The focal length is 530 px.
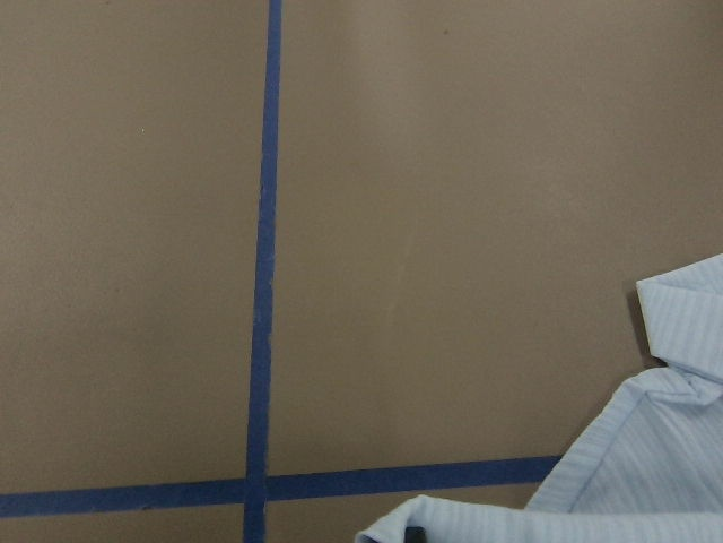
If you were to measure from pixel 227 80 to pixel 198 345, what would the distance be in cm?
19.2

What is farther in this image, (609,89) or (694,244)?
(609,89)

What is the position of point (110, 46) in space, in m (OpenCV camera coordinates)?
(-0.186, -0.168, 0.388)

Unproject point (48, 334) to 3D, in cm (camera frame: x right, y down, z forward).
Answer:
(-16.5, 3.1, 27.5)

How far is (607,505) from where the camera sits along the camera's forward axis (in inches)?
8.38

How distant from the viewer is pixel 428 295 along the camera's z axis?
0.873 ft

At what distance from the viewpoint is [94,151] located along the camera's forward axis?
337mm

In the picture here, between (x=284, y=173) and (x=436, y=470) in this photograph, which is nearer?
(x=436, y=470)

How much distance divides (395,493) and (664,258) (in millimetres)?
177

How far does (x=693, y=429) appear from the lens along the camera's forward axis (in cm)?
22.4

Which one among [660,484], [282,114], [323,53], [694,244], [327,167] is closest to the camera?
[660,484]

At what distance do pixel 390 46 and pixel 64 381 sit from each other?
28.5 centimetres

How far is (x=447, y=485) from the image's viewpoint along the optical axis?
0.223 metres

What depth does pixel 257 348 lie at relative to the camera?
26.0 centimetres

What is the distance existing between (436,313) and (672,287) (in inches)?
4.51

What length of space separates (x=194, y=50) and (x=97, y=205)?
140mm

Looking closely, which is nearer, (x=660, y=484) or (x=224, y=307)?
(x=660, y=484)

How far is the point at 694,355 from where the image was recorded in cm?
23.7

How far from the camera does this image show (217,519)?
0.734ft

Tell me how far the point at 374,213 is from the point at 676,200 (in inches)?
6.39

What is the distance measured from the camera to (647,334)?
0.247m

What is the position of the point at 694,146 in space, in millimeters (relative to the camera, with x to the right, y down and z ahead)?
(189, -73, 298)

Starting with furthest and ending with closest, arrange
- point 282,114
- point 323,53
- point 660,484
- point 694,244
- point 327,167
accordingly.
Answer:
point 323,53 > point 282,114 > point 327,167 > point 694,244 > point 660,484
